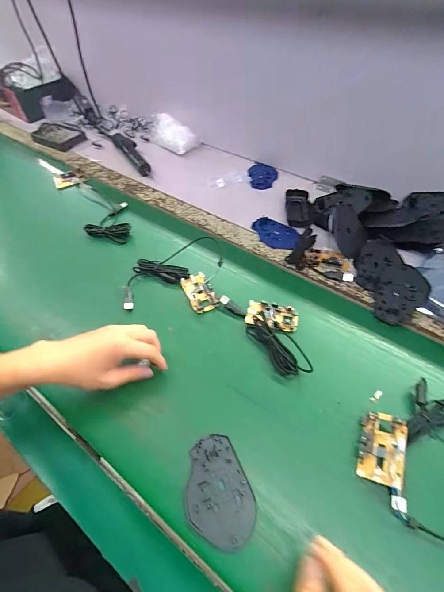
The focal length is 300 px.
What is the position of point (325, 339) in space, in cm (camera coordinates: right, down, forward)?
(15.9, 6.6, 46.1)

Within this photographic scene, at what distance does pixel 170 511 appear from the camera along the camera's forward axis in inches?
13.18

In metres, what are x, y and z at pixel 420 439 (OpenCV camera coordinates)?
(0.240, 0.174, 0.364)

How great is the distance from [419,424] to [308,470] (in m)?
0.146

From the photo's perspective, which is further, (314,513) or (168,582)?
(314,513)

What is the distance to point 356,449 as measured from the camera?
36.6 cm

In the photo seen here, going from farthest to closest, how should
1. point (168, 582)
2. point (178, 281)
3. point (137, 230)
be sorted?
point (137, 230) > point (178, 281) > point (168, 582)

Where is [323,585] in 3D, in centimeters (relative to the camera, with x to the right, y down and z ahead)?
(8.5, 24.1, 25.1)

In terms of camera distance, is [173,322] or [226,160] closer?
[173,322]

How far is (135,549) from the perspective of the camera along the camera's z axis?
0.315m

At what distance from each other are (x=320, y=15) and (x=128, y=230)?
2.274 ft

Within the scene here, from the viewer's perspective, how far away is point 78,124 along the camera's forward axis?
1011mm

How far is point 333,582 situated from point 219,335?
11.86 inches

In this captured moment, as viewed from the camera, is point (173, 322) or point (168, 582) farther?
point (173, 322)

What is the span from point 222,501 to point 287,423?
12.2 cm

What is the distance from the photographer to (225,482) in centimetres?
34.7

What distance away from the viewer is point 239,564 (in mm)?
307

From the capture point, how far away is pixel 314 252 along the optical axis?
569 mm

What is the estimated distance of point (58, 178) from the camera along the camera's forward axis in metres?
0.791

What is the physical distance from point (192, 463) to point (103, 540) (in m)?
0.115

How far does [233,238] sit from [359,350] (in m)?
0.312

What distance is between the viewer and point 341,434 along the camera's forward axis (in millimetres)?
377

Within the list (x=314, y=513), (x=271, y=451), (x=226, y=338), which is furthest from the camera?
(x=226, y=338)
